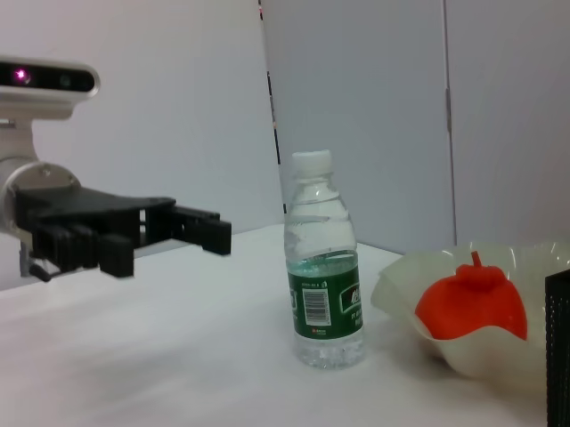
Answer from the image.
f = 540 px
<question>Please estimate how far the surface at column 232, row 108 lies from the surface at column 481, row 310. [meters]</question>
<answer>0.60 m</answer>
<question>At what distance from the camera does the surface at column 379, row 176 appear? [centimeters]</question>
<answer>72 cm</answer>
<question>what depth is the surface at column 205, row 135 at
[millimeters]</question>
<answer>888 mm</answer>
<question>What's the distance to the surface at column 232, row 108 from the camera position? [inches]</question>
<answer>36 in</answer>
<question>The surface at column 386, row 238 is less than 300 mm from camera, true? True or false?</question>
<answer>False</answer>
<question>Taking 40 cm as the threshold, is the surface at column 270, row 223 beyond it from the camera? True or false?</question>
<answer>True</answer>
